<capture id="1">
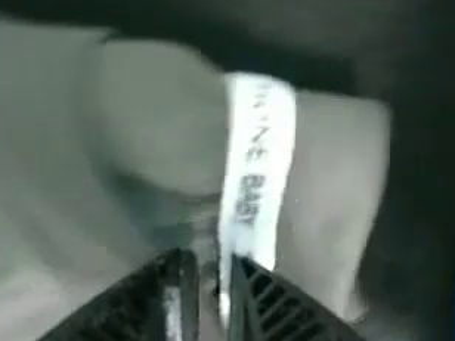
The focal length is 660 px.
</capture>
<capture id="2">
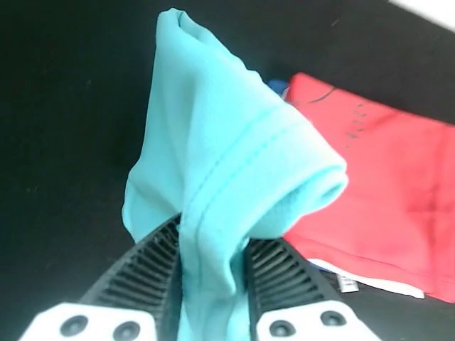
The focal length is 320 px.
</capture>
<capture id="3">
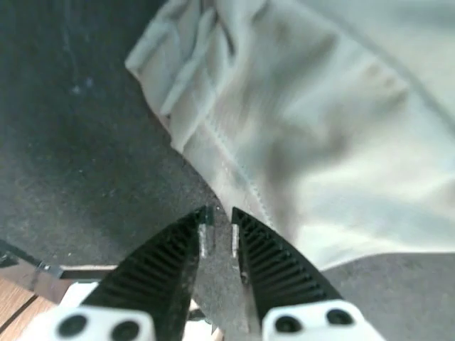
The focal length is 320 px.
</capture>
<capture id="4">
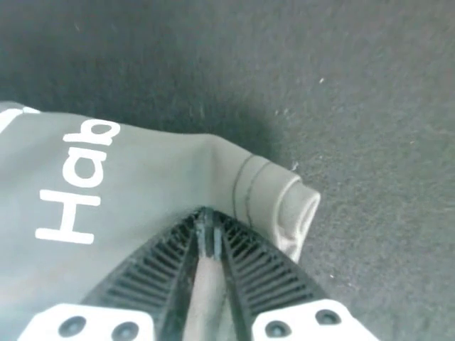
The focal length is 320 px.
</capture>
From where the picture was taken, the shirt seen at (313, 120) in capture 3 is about 120 mm away.
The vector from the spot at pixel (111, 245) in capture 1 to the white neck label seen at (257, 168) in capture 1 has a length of 35 mm.
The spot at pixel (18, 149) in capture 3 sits 142 mm from the camera.
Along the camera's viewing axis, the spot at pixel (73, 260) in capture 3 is 192 mm out.
